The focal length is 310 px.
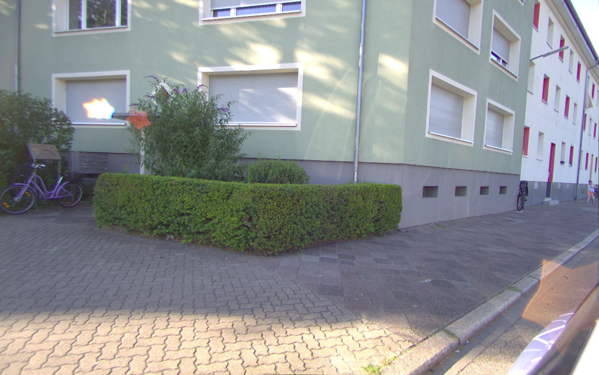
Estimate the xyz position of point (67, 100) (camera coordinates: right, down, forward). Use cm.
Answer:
(-791, -277, 1076)

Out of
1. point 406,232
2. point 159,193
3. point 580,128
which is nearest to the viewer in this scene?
point 159,193

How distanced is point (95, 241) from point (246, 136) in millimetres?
3760

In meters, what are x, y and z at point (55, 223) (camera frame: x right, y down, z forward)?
(-4.77, 0.76, 6.15)

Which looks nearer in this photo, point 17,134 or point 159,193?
point 159,193

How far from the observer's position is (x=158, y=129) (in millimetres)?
6162

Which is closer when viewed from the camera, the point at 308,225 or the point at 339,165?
the point at 308,225

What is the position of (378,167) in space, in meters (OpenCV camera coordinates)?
(2.10, -0.39, 7.82)

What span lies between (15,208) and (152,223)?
13.6 feet

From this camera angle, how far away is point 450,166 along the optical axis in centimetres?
931

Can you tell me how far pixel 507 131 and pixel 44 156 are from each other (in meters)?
15.9

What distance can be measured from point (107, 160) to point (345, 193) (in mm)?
7501

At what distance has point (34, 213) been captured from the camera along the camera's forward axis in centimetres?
695

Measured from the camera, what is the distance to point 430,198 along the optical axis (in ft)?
28.4

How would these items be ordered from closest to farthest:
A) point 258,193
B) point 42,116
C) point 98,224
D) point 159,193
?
1. point 258,193
2. point 159,193
3. point 98,224
4. point 42,116

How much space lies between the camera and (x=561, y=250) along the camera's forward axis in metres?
6.50

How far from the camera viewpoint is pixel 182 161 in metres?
6.34

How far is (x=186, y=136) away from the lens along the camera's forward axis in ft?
19.3

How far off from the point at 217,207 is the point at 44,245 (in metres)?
2.64

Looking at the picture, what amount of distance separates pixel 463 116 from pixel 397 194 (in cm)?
502

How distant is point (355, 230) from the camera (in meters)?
6.34

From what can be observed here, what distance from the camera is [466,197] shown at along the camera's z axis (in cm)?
1011
